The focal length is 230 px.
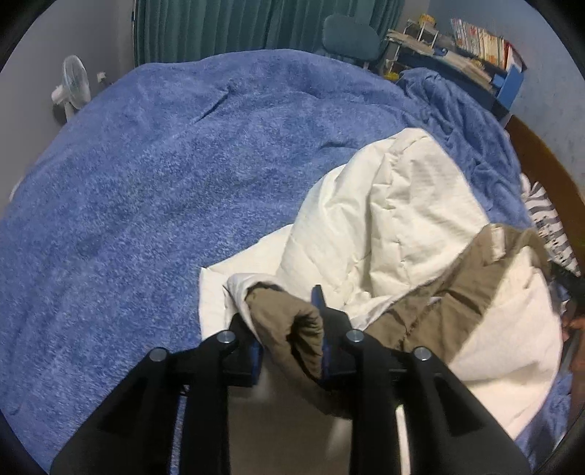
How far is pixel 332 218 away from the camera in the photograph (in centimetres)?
20.3

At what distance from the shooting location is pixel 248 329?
0.090 meters

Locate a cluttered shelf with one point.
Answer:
(475, 44)

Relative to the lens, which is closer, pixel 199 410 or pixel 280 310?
pixel 199 410

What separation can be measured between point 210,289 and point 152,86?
54.8 cm

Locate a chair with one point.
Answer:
(351, 36)

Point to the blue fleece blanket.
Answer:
[164, 175]

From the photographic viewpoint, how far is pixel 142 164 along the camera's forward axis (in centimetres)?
22.8

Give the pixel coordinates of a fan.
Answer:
(73,84)

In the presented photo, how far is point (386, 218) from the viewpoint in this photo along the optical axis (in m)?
0.186

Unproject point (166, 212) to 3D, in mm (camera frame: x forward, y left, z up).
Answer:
(216, 135, 29)

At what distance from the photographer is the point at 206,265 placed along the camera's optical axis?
202 mm

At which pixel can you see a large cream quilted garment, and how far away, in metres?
[399, 215], 0.188 metres

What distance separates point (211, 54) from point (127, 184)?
191.3cm

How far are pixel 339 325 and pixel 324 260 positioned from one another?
0.104m

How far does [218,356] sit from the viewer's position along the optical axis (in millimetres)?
68

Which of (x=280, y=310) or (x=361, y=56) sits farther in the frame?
(x=361, y=56)

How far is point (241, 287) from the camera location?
0.342 feet

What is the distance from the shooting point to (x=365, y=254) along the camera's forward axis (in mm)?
200

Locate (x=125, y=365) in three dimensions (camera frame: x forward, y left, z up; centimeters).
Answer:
(12.9, 14.1, -10.8)

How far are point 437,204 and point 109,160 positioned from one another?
0.440 meters

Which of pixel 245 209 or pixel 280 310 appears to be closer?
pixel 280 310
